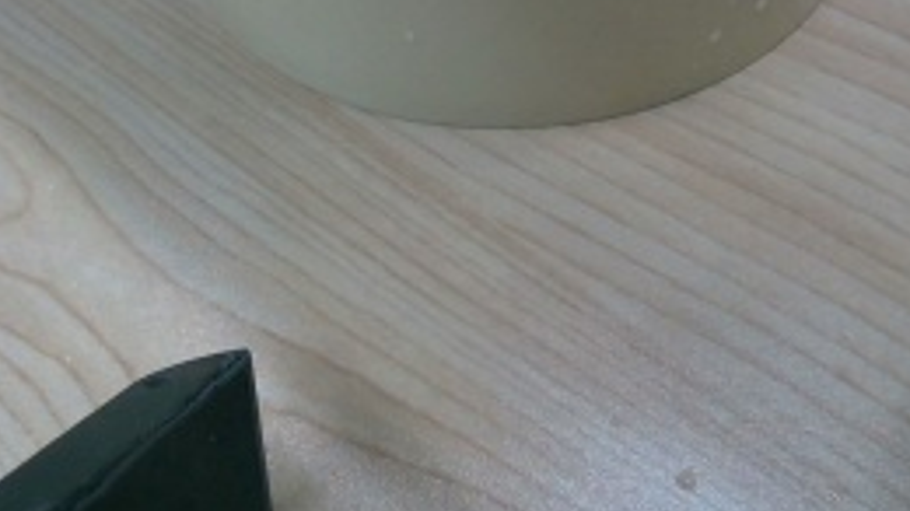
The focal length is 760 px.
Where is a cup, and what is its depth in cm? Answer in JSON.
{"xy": [488, 19], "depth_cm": 10.5}
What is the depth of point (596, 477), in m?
0.100
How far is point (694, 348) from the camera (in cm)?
10.8
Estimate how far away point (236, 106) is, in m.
0.129
